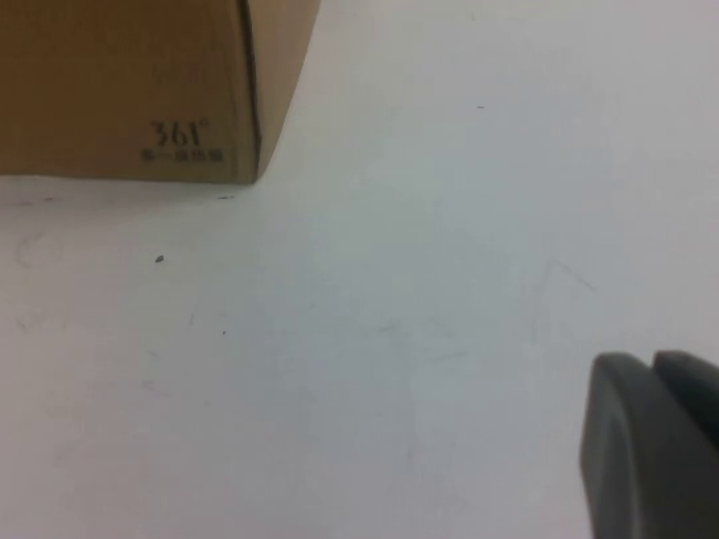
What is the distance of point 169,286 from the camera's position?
1.040 feet

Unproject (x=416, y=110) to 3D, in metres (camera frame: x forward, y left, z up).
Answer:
(0.412, -0.029, 0.083)

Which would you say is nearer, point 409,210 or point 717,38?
point 409,210

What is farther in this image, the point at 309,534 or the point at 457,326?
the point at 457,326

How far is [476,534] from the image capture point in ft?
0.782

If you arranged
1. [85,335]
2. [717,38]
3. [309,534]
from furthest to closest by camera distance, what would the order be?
[717,38] → [85,335] → [309,534]

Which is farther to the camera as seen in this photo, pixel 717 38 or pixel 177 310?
pixel 717 38

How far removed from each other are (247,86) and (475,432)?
0.170 m

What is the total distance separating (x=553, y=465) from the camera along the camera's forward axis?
0.256 metres

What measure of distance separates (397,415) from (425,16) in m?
0.305

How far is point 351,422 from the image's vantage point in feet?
0.878

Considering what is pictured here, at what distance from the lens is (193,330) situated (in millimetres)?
299

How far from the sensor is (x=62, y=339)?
29.7 centimetres

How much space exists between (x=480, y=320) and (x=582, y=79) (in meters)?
0.193

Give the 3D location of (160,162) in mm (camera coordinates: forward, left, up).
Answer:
(363, 92, 49)

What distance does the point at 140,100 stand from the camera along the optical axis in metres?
0.339

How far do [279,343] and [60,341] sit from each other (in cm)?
8.2

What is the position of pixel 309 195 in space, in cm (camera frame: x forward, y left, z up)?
(36.0, 2.3, 3.4)

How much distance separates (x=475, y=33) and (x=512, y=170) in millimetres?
139

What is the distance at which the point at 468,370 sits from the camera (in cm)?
28.4

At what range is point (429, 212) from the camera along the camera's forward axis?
0.350 m

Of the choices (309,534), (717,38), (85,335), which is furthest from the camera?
(717,38)

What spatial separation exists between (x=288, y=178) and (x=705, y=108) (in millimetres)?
215
